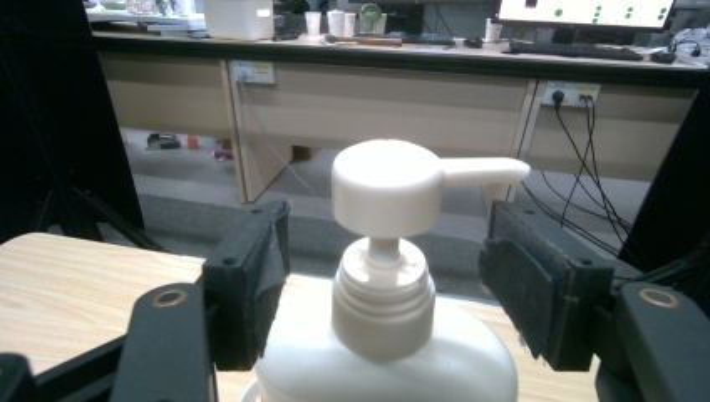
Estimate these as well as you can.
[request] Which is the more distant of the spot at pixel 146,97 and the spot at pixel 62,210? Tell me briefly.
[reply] The spot at pixel 146,97 is further away.
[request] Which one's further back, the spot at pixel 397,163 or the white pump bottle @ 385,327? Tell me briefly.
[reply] The white pump bottle @ 385,327 is further.
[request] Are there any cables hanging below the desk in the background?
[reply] Yes, dark cables hang down from a power outlet under the desk.
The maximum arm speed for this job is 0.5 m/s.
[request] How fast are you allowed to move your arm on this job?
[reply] I can move my arm at up to 0.5 m/s.
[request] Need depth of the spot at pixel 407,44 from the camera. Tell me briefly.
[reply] Its depth is about 4.8 feet.
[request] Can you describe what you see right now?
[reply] A white pump bottle stands on a light wooden surface between my two dark gripper jaws, with a long desk holding cups and computer equipment in the background.
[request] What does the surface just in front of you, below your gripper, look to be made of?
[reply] Light-coloured wood or wood laminate.
